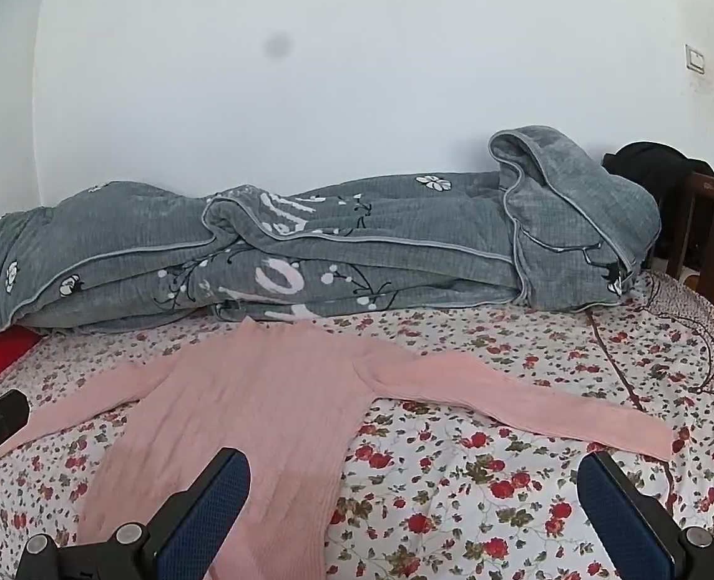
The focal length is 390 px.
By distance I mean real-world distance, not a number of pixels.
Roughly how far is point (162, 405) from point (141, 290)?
0.332 meters

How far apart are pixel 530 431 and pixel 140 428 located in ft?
1.658

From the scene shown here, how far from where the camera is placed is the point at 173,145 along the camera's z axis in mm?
976

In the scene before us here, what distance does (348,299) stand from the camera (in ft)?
2.395

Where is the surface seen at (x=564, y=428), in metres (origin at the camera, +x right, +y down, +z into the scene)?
(0.230, 0.152, 0.364)

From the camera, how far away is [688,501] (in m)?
0.240

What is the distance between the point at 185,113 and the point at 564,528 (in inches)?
47.66

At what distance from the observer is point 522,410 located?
409 millimetres

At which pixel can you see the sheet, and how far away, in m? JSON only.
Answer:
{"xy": [500, 517], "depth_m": 0.285}

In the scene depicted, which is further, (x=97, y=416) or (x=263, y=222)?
(x=263, y=222)

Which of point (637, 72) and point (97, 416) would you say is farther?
point (637, 72)

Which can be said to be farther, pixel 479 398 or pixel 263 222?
pixel 263 222

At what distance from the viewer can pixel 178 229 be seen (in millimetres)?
776

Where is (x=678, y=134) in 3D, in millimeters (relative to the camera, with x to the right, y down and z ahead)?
(1002, -566, 853)

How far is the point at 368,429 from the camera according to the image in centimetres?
42.3

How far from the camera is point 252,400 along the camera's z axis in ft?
1.642

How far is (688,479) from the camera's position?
257 millimetres

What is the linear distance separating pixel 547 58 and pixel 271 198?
2.739 feet
